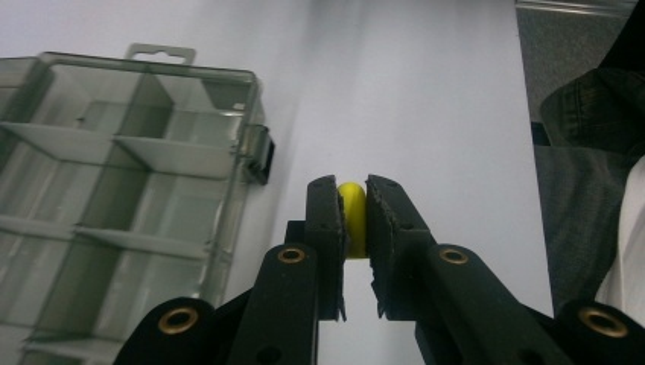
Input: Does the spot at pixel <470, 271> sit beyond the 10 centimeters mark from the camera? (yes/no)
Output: No.
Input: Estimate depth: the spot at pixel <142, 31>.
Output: 25.3 centimeters.
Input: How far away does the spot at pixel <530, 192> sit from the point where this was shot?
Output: 20.0 centimeters.
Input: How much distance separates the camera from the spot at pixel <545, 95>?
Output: 104.4 centimeters.
